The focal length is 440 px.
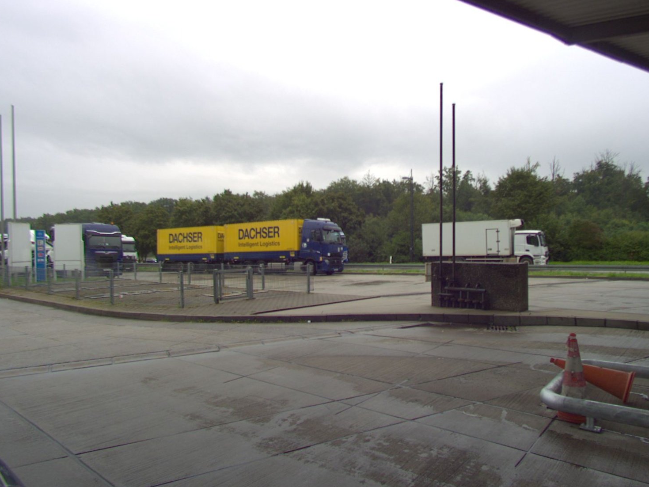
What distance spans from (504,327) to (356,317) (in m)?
3.04

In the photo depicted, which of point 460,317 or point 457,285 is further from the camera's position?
point 457,285

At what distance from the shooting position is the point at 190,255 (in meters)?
38.5

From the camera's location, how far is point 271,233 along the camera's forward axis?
33260mm

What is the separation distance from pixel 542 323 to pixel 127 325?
890cm

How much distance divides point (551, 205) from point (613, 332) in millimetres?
38681

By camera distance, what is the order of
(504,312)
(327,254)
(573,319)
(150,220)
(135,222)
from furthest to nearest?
1. (135,222)
2. (150,220)
3. (327,254)
4. (504,312)
5. (573,319)

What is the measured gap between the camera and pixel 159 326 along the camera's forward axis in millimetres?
9660

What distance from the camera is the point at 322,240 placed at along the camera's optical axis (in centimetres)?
3063

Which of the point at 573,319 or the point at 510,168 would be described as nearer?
the point at 573,319

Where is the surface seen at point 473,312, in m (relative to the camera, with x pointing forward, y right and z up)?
(9.56, 3.28, -1.47)

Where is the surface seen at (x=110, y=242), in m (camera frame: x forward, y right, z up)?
(30.77, -14.57, 0.05)

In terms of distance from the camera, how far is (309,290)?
14.4 m

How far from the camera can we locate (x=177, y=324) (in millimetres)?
9954

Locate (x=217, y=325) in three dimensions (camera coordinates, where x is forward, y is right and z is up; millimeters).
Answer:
(9777, -2352, -1739)

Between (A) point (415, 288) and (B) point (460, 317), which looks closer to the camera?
(B) point (460, 317)

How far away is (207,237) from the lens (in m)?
37.4

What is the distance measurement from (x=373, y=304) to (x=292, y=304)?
219 centimetres

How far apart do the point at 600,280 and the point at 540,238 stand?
12519 millimetres

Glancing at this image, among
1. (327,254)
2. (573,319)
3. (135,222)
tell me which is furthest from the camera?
(135,222)

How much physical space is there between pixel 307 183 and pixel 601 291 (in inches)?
1750

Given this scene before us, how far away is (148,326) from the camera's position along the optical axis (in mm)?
9880

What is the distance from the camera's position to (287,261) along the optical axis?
32.2 m
